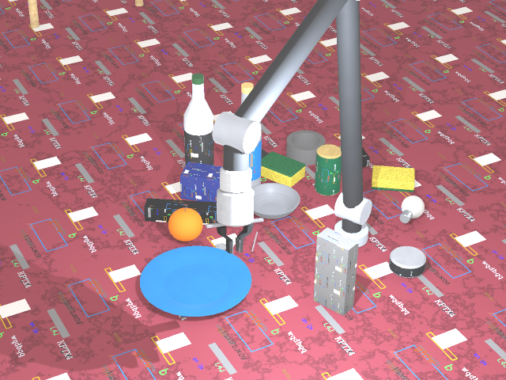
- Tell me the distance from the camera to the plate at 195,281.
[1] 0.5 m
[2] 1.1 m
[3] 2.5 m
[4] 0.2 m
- [3]
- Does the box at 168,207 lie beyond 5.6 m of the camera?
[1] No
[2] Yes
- [1]
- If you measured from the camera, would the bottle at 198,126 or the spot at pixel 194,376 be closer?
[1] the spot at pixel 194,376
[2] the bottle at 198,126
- [1]
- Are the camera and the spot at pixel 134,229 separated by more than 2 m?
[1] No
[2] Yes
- [2]
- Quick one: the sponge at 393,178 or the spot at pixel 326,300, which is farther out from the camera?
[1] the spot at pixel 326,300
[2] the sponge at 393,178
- [2]
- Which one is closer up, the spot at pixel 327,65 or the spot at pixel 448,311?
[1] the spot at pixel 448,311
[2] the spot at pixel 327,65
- [1]
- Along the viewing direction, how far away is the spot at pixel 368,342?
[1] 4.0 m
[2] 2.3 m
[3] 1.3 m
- [2]
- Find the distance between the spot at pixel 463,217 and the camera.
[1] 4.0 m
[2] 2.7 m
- [2]
